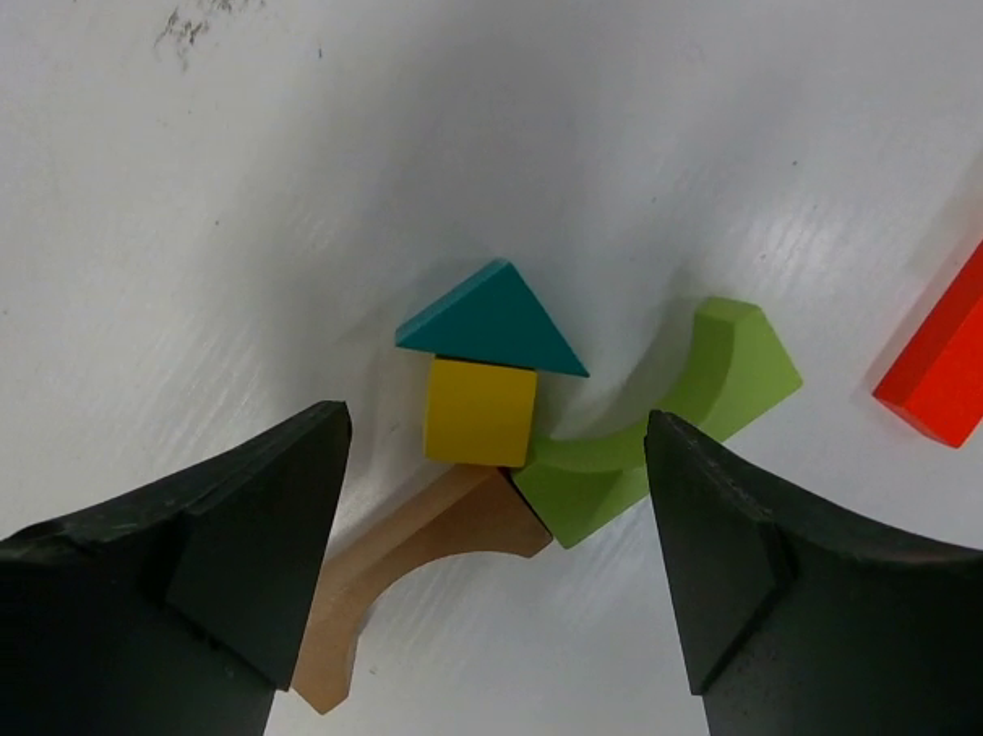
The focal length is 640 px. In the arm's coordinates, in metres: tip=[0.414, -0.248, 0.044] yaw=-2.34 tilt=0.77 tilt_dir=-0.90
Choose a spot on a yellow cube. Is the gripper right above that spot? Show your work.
Yellow cube: pixel (480, 402)
Where the gripper would land: (492, 421)
Error right in the image: about -0.003 m
Error up in the image: about 0.004 m
Image right, in the arm's axes = (cos(yaw), sin(yaw)) = (cos(-2.34), sin(-2.34)) = (-0.696, -0.718)
Image up, in the arm's axes = (-sin(yaw), cos(yaw)) = (0.718, -0.696)
Move = error right * image right + error up * image up = -0.003 * (-0.696, -0.718) + 0.004 * (0.718, -0.696) = (0.005, -0.001) m
Goal = tip + move = (0.414, -0.248) + (0.005, -0.001) = (0.419, -0.249) m
Length of the move = sqrt(0.005^2 + (-0.001)^2) = 0.005 m
Lined up (within 0.02 m)? 0.005 < 0.02, so yes
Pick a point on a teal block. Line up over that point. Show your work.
Teal block: pixel (492, 321)
Where the gripper would land: (492, 421)
Error right in the image: about 0.000 m
Error up in the image: about 0.023 m
Image right, in the arm's axes = (cos(yaw), sin(yaw)) = (cos(-2.34), sin(-2.34)) = (-0.696, -0.718)
Image up, in the arm's axes = (-sin(yaw), cos(yaw)) = (0.718, -0.696)
Move = error right * image right + error up * image up = 0.000 * (-0.696, -0.718) + 0.023 * (0.718, -0.696) = (0.017, -0.016) m
Goal = tip + move = (0.414, -0.248) + (0.017, -0.016) = (0.431, -0.264) m
Length of the move = sqrt(0.017^2 + (-0.016)^2) = 0.023 m
Lined up to begin with (within 0.02 m)? 0.023 >= 0.02, so no
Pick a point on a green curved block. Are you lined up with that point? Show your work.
Green curved block: pixel (578, 483)
Where the gripper would land: (492, 421)
Error right in the image: about 0.021 m
Error up in the image: about -0.017 m
Image right, in the arm's axes = (cos(yaw), sin(yaw)) = (cos(-2.34), sin(-2.34)) = (-0.696, -0.718)
Image up, in the arm's axes = (-sin(yaw), cos(yaw)) = (0.718, -0.696)
Move = error right * image right + error up * image up = 0.021 * (-0.696, -0.718) + (-0.017) * (0.718, -0.696) = (-0.027, -0.003) m
Goal = tip + move = (0.414, -0.248) + (-0.027, -0.003) = (0.387, -0.251) m
Length of the move = sqrt((-0.027)^2 + (-0.003)^2) = 0.027 m
Lined up (within 0.02 m)? 0.027 >= 0.02, so no
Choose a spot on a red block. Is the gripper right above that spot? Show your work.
Red block: pixel (978, 334)
Where the gripper would land: (492, 421)
Error right in the image: about 0.140 m
Error up in the image: about 0.018 m
Image right, in the arm's axes = (cos(yaw), sin(yaw)) = (cos(-2.34), sin(-2.34)) = (-0.696, -0.718)
Image up, in the arm's axes = (-sin(yaw), cos(yaw)) = (0.718, -0.696)
Move = error right * image right + error up * image up = 0.140 * (-0.696, -0.718) + 0.018 * (0.718, -0.696) = (-0.085, -0.113) m
Goal = tip + move = (0.414, -0.248) + (-0.085, -0.113) = (0.329, -0.361) m
Length of the move = sqrt((-0.085)^2 + (-0.113)^2) = 0.141 m
Lined up (within 0.02 m)? 0.141 >= 0.02, so no
